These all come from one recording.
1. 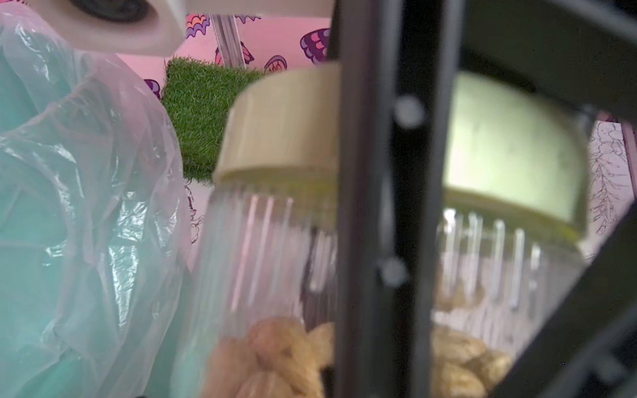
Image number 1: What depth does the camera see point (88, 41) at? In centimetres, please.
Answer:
9.8
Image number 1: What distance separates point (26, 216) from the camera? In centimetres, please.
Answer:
13.8
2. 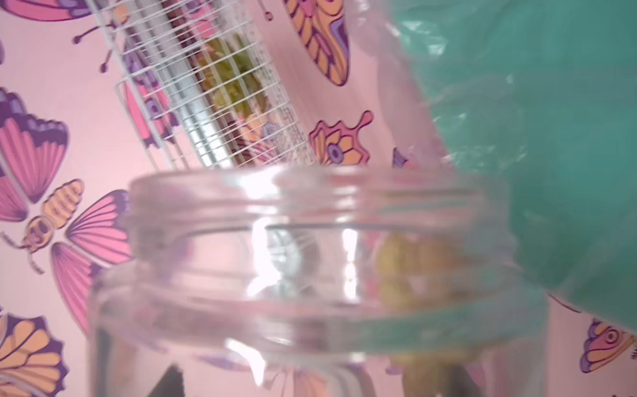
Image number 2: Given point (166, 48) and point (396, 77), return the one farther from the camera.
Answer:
point (166, 48)
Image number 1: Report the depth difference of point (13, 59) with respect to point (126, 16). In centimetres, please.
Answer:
14.8
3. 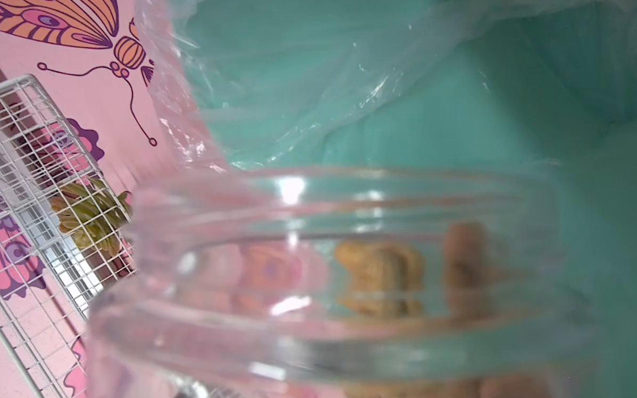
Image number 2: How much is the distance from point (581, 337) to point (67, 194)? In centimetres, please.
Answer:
69.1
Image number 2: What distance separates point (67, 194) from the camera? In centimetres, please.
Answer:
37.2
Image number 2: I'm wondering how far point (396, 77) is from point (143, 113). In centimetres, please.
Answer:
31.7
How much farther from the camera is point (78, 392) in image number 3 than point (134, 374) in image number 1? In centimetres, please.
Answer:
18.5
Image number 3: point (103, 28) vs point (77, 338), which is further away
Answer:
point (103, 28)
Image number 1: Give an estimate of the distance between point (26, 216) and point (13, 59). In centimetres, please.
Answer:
15.9
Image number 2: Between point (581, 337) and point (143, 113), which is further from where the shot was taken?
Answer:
point (581, 337)
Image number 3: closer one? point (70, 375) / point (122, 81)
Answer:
point (70, 375)
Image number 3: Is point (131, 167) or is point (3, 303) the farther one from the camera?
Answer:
point (131, 167)
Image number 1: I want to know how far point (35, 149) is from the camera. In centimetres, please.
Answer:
13.6
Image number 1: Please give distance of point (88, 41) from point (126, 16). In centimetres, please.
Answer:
1.5
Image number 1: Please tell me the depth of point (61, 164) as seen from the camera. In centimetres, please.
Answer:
14.0
